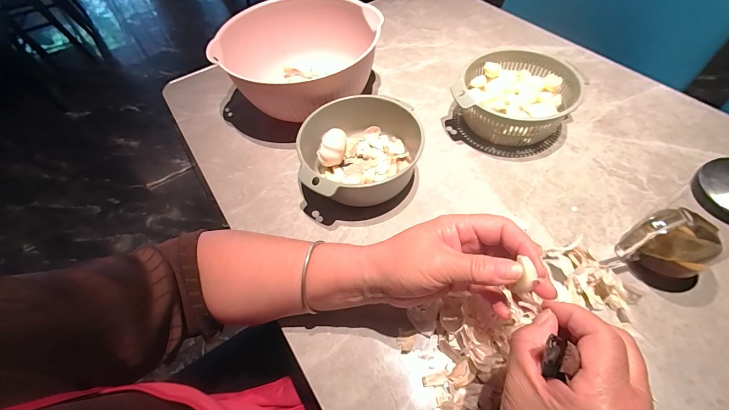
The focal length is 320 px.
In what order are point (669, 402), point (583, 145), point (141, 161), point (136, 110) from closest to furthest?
point (669, 402), point (583, 145), point (141, 161), point (136, 110)

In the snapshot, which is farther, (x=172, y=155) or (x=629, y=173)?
(x=172, y=155)

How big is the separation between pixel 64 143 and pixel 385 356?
6.681ft

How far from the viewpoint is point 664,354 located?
0.31 m

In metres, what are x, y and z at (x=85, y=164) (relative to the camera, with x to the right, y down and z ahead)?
(-1.337, -0.196, 1.529)

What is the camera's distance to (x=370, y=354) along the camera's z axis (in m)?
0.33

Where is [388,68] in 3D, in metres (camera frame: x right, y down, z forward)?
(0.047, -0.260, 0.611)

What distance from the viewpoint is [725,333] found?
315 millimetres

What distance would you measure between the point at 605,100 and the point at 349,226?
462 millimetres

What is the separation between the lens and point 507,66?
51.3 centimetres

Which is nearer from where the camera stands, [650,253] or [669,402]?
[669,402]

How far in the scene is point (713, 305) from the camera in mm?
331

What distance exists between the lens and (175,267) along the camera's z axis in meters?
0.32

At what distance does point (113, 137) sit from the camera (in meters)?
1.61

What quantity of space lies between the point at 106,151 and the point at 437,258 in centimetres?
188.4

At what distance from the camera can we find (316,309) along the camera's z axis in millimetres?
316

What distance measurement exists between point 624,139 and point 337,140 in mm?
419

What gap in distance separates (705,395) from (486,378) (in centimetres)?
19.7

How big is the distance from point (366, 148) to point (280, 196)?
5.78 inches

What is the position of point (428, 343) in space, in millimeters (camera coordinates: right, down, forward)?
(67, 144, 333)

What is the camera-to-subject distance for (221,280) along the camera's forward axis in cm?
31.8

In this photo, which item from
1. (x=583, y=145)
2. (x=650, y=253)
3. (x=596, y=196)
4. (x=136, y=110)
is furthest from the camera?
(x=136, y=110)

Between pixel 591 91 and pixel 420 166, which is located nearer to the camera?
pixel 420 166
